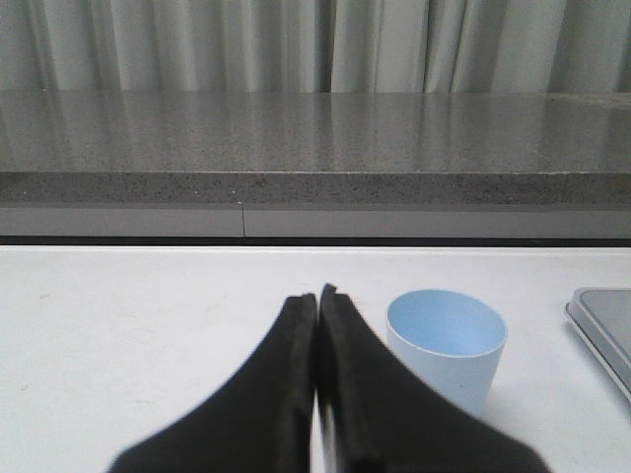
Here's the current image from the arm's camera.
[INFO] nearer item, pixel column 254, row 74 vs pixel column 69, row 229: Pixel column 69, row 229
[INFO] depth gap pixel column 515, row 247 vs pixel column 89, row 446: 27.2cm
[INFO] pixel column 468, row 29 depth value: 107.8cm
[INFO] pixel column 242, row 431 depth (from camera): 6.3cm
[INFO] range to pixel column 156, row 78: 115.0cm
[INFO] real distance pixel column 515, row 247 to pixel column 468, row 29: 67.1cm
